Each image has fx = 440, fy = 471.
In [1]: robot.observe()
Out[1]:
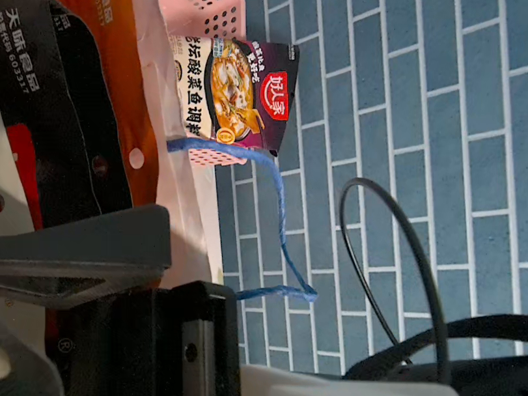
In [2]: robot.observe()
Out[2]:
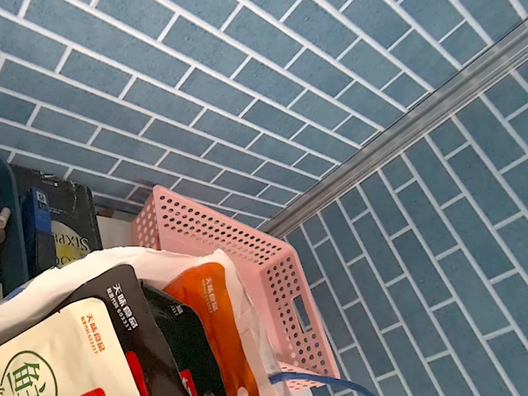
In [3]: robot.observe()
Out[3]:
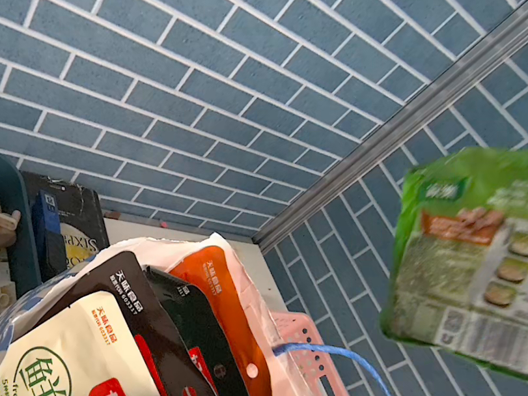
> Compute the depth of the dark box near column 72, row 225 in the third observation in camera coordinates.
57.2cm.
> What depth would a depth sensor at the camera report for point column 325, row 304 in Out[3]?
92.9cm.
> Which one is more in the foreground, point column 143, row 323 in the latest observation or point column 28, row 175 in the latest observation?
Point column 143, row 323 in the latest observation.
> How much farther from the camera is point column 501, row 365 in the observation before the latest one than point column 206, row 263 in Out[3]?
45.2cm.
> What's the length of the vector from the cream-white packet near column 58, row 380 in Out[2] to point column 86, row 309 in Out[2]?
4.3cm.
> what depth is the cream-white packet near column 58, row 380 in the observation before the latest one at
22.3cm.
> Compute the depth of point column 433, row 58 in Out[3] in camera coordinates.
82.6cm.
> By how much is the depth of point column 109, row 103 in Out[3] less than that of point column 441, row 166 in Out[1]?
14.9cm.
